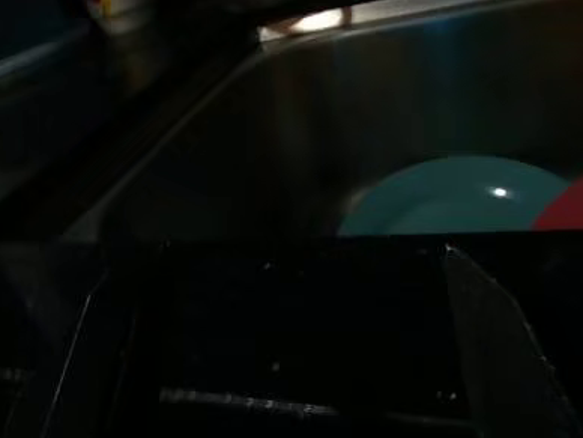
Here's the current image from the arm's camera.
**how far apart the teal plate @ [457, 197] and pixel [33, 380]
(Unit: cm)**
49.8 centimeters.

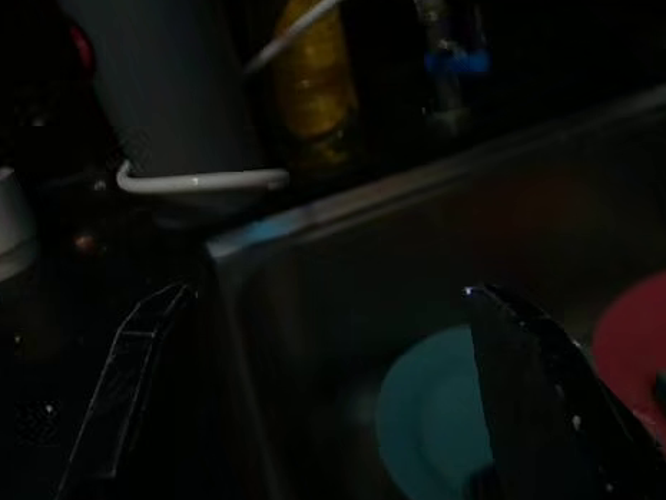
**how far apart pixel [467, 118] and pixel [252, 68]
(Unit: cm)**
20.0 centimeters.

